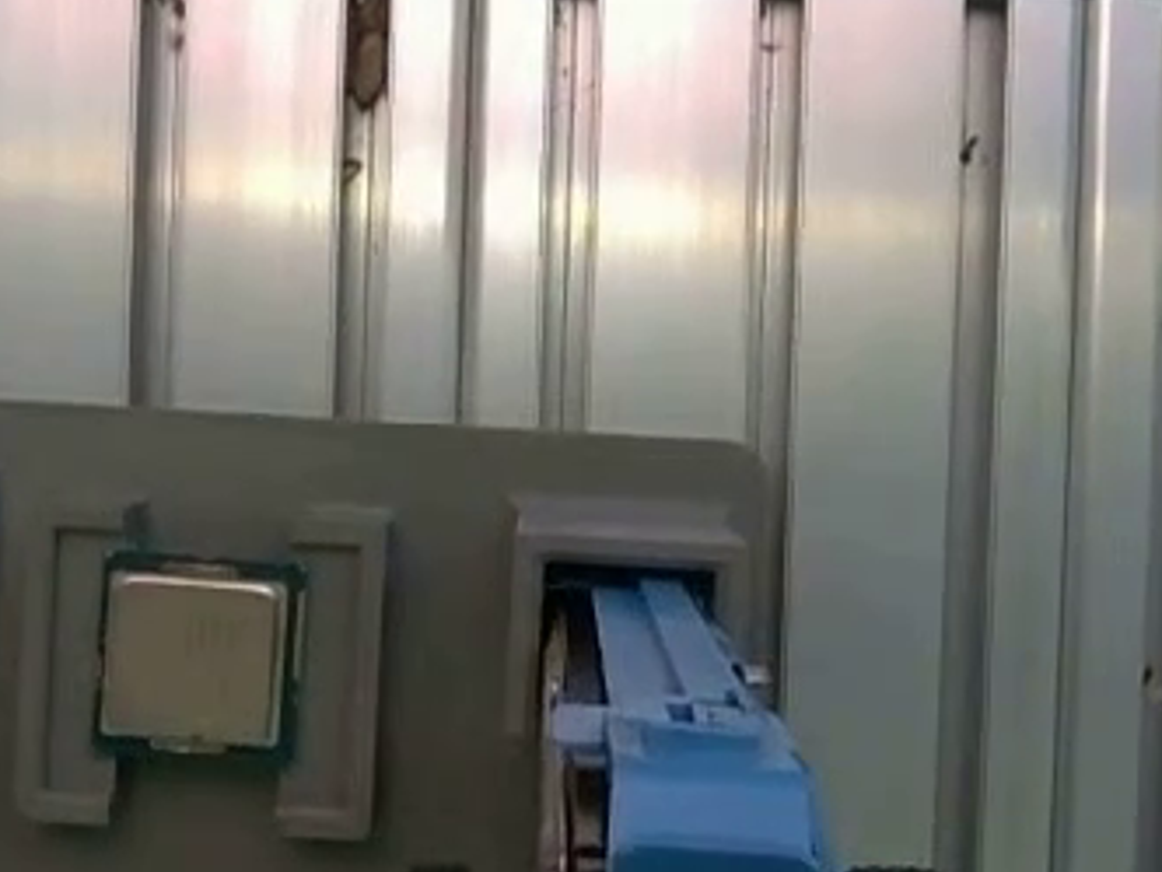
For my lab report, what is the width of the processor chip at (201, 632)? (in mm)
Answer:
34 mm
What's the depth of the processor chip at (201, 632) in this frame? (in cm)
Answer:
25 cm
